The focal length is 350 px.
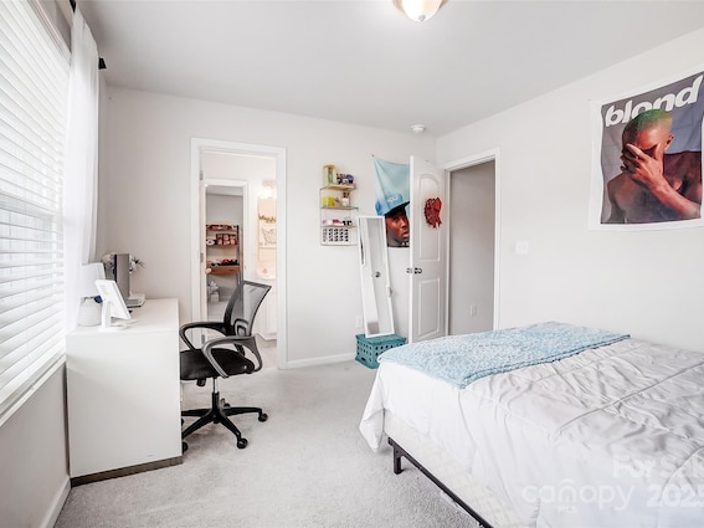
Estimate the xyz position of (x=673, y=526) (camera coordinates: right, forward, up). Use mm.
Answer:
(763, 848, -623)

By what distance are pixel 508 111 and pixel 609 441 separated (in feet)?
10.0

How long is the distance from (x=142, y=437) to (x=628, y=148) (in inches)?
137

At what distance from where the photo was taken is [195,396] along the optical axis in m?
2.76

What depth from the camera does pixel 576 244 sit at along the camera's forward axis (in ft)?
9.00

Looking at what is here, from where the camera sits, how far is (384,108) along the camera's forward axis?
326 centimetres

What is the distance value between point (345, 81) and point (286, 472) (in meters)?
2.69

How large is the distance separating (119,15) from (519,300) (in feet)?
11.6

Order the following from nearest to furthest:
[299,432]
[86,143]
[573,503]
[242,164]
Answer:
[573,503] < [86,143] < [299,432] < [242,164]

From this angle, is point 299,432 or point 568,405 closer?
point 568,405

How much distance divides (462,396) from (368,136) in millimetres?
3064

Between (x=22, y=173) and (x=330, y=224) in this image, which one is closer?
(x=22, y=173)

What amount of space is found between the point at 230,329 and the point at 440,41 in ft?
7.86

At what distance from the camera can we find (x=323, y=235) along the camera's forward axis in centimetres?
358

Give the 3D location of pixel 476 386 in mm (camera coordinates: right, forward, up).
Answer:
(497, 1415, -494)

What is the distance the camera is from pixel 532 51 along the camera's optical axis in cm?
232

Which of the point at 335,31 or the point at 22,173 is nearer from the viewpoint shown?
the point at 22,173

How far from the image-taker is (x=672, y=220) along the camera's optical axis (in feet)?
7.23

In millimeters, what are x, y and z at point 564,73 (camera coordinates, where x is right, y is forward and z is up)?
(1570, 2625, 1407)

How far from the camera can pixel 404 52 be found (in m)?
2.31

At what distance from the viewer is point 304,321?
3509 millimetres

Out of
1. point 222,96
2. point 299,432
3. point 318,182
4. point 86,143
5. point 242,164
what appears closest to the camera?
point 86,143

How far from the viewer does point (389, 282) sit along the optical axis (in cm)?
389
